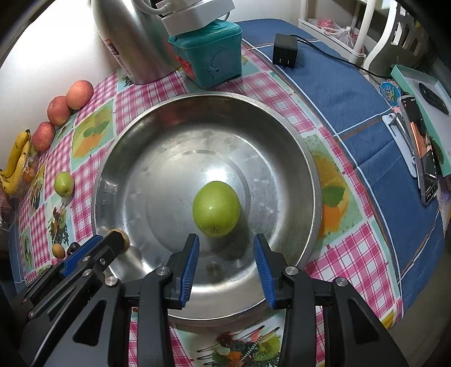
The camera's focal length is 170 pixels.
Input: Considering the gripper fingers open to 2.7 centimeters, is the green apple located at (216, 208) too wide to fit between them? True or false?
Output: True
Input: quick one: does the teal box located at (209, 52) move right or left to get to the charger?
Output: right
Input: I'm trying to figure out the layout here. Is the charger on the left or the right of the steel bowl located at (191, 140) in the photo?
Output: right
